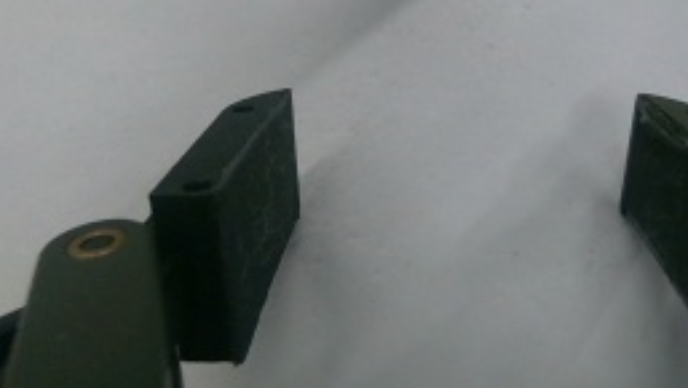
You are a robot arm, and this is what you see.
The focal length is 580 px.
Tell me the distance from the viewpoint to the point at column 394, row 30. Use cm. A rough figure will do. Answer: Approx. 12cm
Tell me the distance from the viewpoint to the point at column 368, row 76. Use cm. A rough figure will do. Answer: Approx. 12cm
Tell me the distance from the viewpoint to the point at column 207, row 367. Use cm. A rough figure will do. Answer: Approx. 10cm
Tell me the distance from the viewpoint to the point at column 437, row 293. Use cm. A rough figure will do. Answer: Approx. 10cm
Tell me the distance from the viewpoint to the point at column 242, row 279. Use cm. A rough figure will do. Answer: Approx. 8cm
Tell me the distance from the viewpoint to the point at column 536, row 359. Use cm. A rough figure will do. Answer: Approx. 10cm
